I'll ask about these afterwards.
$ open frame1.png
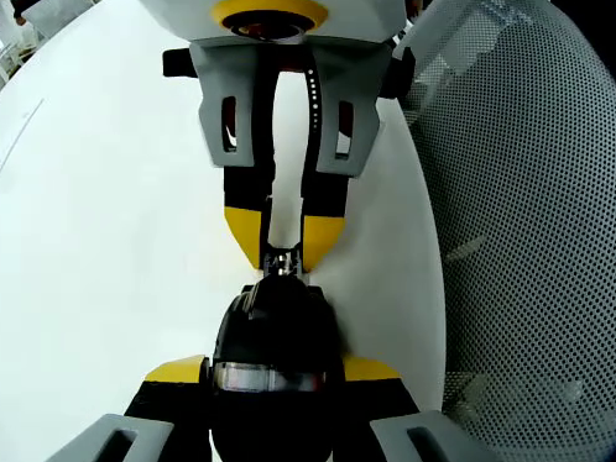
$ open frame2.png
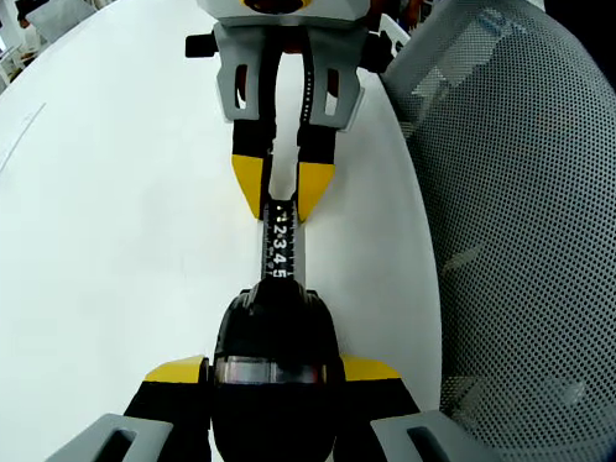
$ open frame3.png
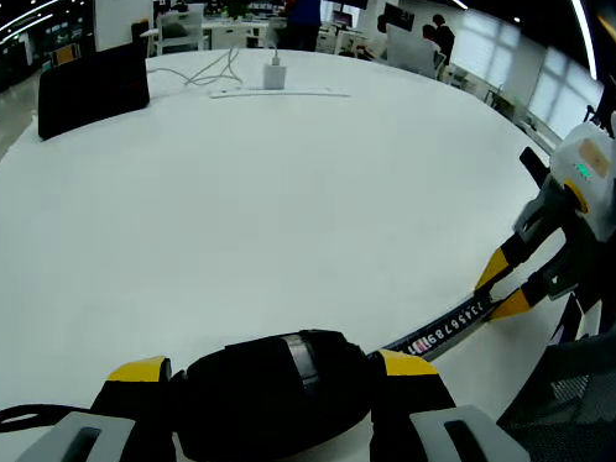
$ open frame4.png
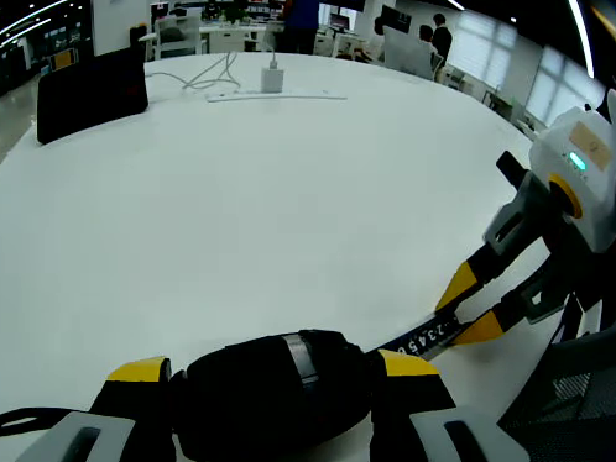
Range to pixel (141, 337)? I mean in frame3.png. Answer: ~138 millimetres
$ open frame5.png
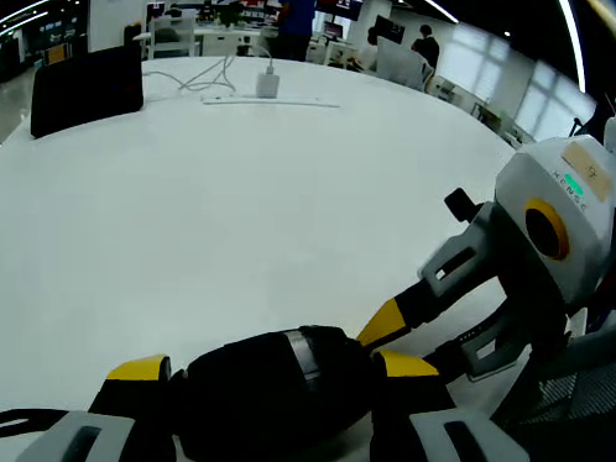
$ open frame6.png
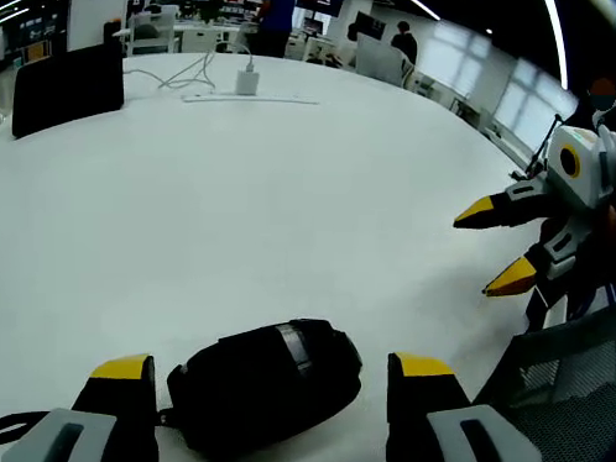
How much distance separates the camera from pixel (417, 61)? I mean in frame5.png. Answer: ~1388 millimetres
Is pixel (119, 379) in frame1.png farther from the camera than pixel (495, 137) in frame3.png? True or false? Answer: false
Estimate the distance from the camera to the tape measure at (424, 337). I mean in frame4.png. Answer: ~171 millimetres
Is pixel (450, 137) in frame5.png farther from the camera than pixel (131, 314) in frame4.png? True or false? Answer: true
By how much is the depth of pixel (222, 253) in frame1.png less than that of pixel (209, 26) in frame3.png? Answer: 1778 millimetres
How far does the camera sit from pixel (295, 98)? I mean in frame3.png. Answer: ~451 millimetres
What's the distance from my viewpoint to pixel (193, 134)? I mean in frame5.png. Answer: ~318 millimetres
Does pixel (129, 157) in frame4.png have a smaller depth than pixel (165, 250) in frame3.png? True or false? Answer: false
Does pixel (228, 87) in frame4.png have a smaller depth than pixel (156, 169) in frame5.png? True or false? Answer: false
